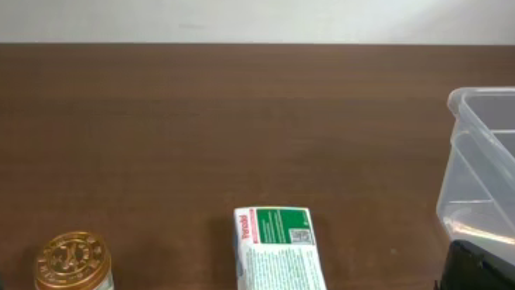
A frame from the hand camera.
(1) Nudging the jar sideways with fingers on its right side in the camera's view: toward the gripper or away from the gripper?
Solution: away from the gripper
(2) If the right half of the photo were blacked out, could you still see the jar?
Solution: yes
